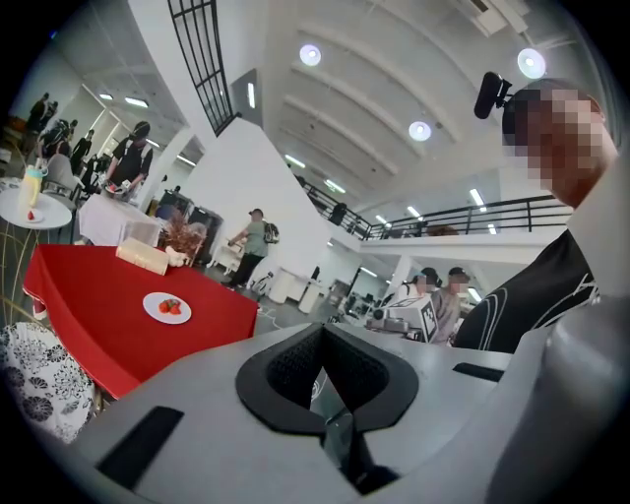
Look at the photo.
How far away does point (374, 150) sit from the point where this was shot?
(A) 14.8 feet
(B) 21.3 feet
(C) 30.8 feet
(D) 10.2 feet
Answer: A
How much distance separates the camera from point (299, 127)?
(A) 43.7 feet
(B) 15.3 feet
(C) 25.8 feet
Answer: B
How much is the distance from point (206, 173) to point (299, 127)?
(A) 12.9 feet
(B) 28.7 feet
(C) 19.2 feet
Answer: A
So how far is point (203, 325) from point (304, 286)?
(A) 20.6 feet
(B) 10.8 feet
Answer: B
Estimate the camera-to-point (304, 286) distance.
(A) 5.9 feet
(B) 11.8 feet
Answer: B
